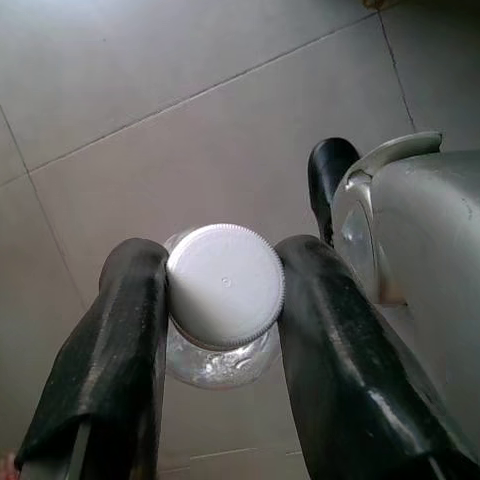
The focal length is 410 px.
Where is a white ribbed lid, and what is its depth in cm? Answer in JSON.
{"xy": [224, 270], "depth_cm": 8.6}
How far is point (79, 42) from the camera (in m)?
0.611
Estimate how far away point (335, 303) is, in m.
0.068
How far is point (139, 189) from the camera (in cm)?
63.9
